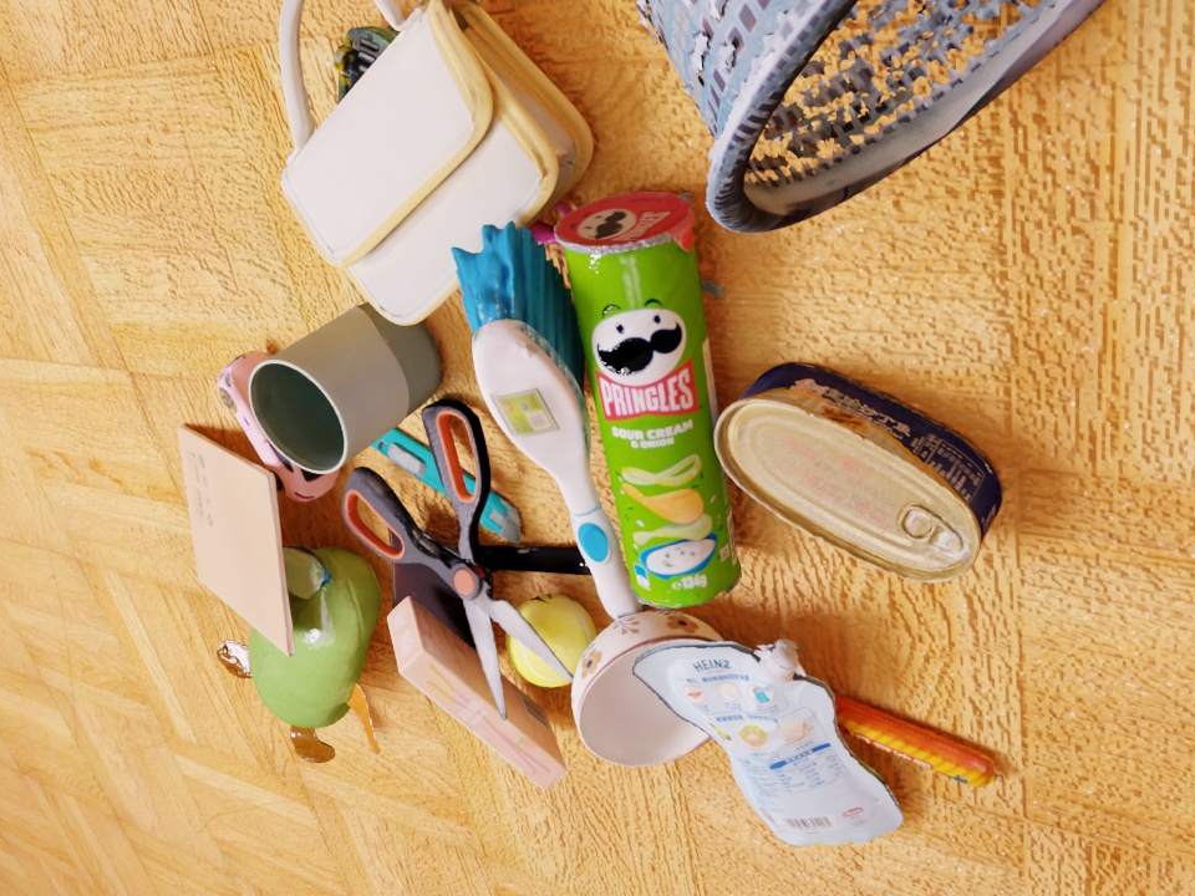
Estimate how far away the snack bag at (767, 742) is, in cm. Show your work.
Edges: (690, 640), (867, 841)
True span across the line of sight ~ 16.9 cm
Apparent span = sqrt((867 - 690)**2 + (841 - 640)**2) = 268 px
Focal length ~ 1140 px
Distance = focal length * true span / apparent span = 1140 * 16.9 / 268 = 71.9 cm
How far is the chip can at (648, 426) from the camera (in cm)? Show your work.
Edges: (603, 197), (717, 597)
True span across the line of sight ~ 23.2 cm
Apparent span = sqrt((717 - 603)**2 + (597 - 197)**2) = 416 px
Distance = focal length * true span / apparent span = 1140 * 23.2 / 416 = 63.6 cm
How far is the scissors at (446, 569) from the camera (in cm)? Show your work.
Edges: (345, 485), (508, 705)
True span across the line of sight ~ 19.2 cm
Apparent span = sqrt((508 - 345)**2 + (705 - 485)**2) = 274 px
Distance = focal length * true span / apparent span = 1140 * 19.2 / 274 = 79.9 cm
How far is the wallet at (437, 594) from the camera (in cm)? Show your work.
Edges: (406, 532), (473, 646)
True span across the line of sight ~ 10.1 cm
Apparent span = sqrt((473 - 406)**2 + (646 - 532)**2) = 132 px
Distance = focal length * true span / apparent span = 1140 * 10.1 / 132 = 87.2 cm
